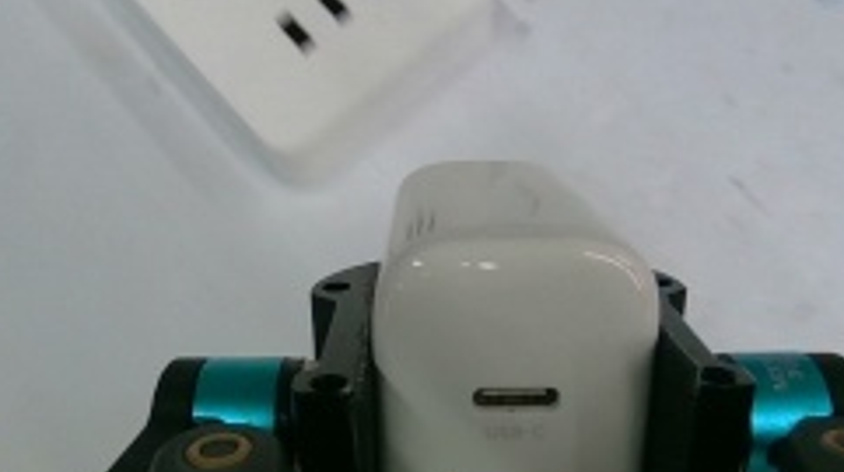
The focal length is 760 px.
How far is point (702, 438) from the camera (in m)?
0.083
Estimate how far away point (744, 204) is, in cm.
23.6
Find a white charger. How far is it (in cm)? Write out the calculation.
Location: (516, 295)
Endpoints: (383, 402), (646, 402)
Size in pixels = 646 - 383 = 263 px
Real size ≈ 3.2 cm
Distance from the camera = focal length · real size / size in pixels = 760 · 3.2 / 263 = 9.2 cm
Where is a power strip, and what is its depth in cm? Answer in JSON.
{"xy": [306, 1], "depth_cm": 22.4}
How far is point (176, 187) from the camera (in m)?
0.246
